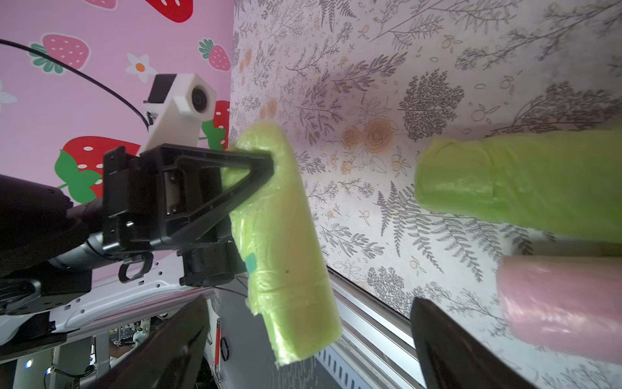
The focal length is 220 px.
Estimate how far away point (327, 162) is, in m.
0.327
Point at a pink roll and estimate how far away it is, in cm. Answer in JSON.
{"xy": [560, 295], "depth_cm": 12.5}
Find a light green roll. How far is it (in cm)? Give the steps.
Location: (275, 237)
Edge pixels: (239, 252), (315, 231)
Span in pixels = √((315 − 239)² + (252 − 231)²) = 79 px
True span ≈ 5.0 cm
Distance = focal length × true span / span in pixels = 220 × 5.0 / 79 = 13.9 cm
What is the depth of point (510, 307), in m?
0.141
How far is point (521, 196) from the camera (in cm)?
13.3
